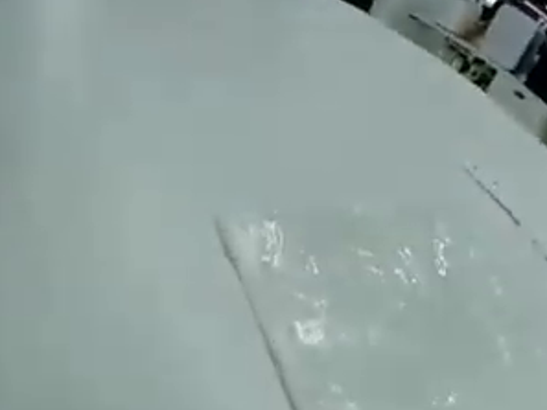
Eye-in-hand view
Camera distance of the table at 54,155, in cm? Roughly is fine.
Along the camera's viewing axis, the table at 54,155 is 24 centimeters out.
What is the true 3D distance from the point at 494,318 to the table at 54,155, in cm? Roughly is fine.
Between the point at 494,318 and the table at 54,155, the distance is 35 centimeters.
Can you estimate how far the point at 124,129 is from the point at 304,409, in cm? Roughly is fine.
Straight-line distance, the point at 304,409 to the point at 124,129: 24 centimeters.
Figure out the depth difference between the point at 306,98 and the closer point at 494,318
I need it in cm. Roughly is fine.
The range offset of the point at 306,98 beyond the point at 494,318 is 17 centimeters.
Can you see whether the point at 124,79 or the point at 124,129 is farther from the camera?
Between the point at 124,79 and the point at 124,129, the more distant from the lens is the point at 124,79.
I'm trying to tell which is farther from the camera, the point at 304,409 or the point at 155,39.
As for the point at 304,409 and the point at 155,39, the farther away is the point at 155,39.
